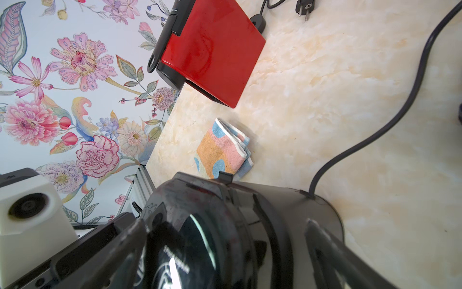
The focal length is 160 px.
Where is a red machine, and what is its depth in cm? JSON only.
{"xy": [214, 55], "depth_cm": 34.4}
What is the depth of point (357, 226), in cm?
21.1
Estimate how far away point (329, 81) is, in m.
0.281
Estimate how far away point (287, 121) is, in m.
0.312
